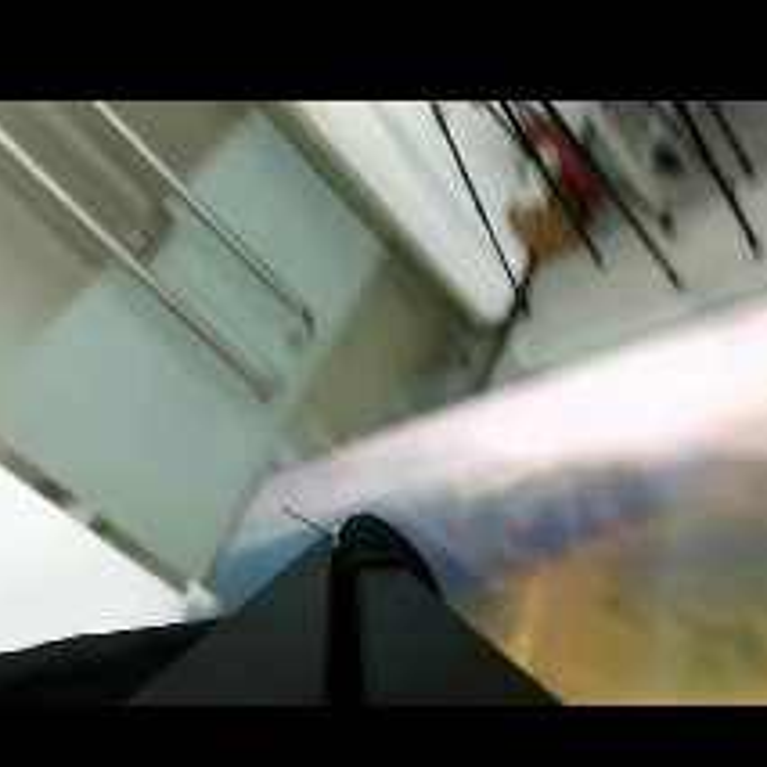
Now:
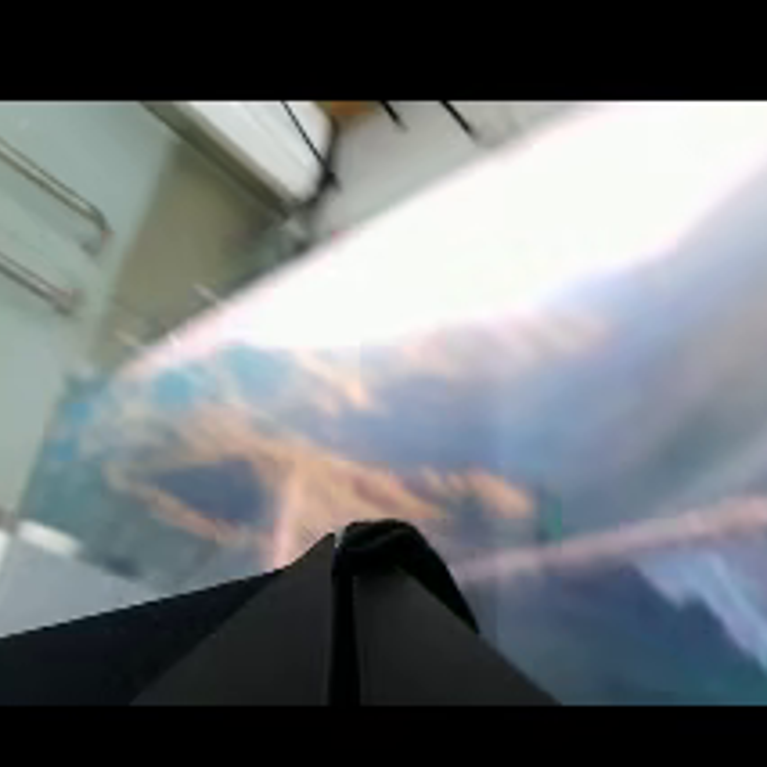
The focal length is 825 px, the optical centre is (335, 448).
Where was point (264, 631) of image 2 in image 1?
on the gripper
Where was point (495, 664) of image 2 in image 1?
on the gripper
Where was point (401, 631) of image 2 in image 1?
on the gripper
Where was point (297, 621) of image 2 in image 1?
on the gripper
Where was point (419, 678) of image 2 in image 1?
on the gripper
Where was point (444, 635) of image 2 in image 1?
on the gripper
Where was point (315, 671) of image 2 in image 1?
on the gripper
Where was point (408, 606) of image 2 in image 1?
on the gripper
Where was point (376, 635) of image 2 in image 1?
on the gripper
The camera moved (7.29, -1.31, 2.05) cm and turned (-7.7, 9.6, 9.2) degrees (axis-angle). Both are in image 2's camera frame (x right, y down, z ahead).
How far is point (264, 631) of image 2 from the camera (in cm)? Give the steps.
Same point in image 1: it moves with the camera, so can't triangulate
Estimated depth ≈ 14.2 cm
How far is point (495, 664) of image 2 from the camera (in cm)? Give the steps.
Same point in image 1: it moves with the camera, so can't triangulate
Estimated depth ≈ 13.7 cm
